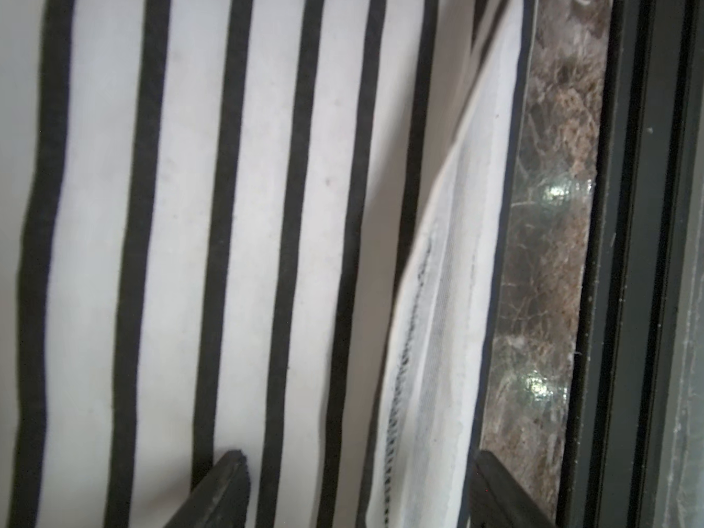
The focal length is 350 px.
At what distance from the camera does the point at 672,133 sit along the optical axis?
153 mm

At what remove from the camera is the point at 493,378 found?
0.128m

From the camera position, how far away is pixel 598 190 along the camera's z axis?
0.468ft

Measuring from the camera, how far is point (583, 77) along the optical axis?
13.6 cm

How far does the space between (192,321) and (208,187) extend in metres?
0.033

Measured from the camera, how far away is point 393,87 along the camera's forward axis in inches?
4.28

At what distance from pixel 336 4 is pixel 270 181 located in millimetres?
51

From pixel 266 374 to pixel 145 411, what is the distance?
30 millimetres

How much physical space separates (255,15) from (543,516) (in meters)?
0.129

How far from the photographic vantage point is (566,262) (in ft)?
0.454

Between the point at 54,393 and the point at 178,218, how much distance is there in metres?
0.047

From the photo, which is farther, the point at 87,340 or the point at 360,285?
the point at 360,285

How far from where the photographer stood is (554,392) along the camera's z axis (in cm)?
14.0

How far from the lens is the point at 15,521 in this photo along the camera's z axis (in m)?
0.082

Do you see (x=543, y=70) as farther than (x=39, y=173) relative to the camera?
Yes

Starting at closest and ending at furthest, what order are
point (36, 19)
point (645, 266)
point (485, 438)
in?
1. point (36, 19)
2. point (485, 438)
3. point (645, 266)

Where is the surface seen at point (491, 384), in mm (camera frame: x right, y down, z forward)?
(52, 42, 128)

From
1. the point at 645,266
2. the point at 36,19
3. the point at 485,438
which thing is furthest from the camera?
the point at 645,266

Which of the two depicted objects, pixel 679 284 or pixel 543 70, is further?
pixel 679 284

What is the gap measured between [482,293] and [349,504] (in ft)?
0.254

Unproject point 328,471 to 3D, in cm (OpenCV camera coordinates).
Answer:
(-0.7, 6.0, 10.7)

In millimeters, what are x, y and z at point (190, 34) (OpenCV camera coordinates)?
(-40, -54, 89)

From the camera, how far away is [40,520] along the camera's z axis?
0.275 ft
